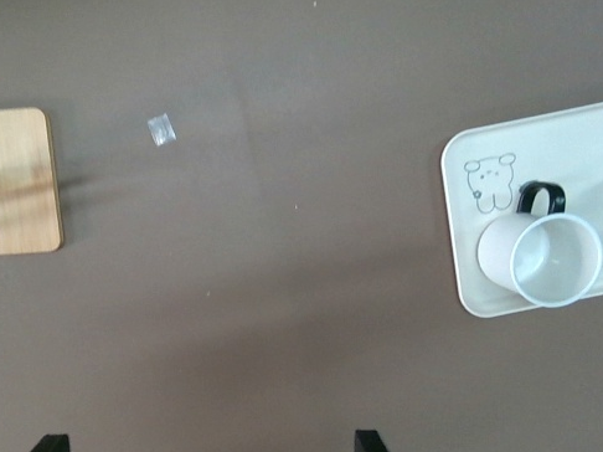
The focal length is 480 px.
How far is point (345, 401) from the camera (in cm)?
59.0
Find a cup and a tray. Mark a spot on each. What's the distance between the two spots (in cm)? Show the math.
Cup: pixel (546, 258), depth ~ 56.3 cm
Tray: pixel (580, 149), depth ~ 54.5 cm
Difference in the image plane ~ 12.8 cm
Depth difference = 56.3 - 54.5 = 1.8 cm
Distance = sqrt(difference in the image plane**2 + depth difference**2) = sqrt(12.8**2 + 1.8**2) = 12.9 cm
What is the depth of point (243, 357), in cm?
58.0
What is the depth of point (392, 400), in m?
0.590
